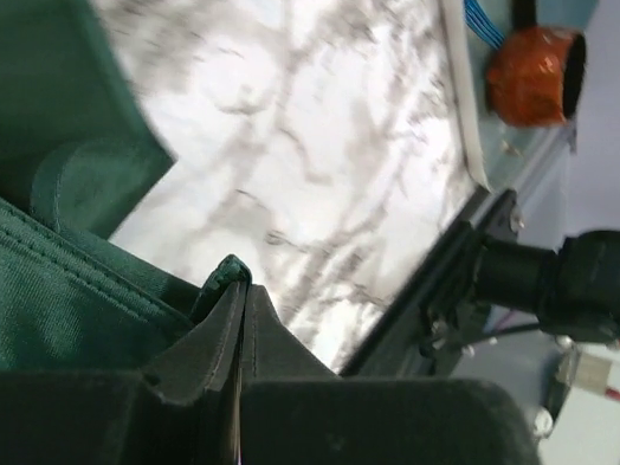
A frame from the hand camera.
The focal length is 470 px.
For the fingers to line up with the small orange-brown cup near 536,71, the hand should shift 0.212 meters to the right.
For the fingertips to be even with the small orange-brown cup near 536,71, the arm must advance 0.239 meters.
